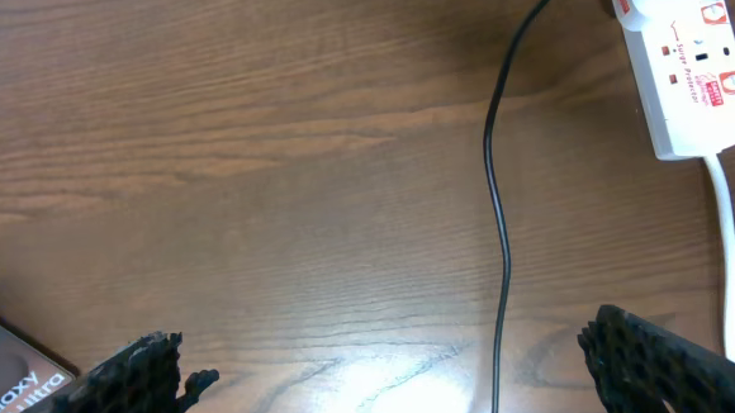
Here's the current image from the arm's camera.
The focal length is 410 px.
Q: Given the wrist camera frame, should the end effector be moved up or down to point directly at the white adapter located at (671, 12)?
A: Up.
Q: the depth at the white adapter located at (671, 12)? I need it in cm.
A: 28.2 centimeters.
Q: Tell me whether the white adapter located at (671, 12) is left or right of the end effector.
A: Right.
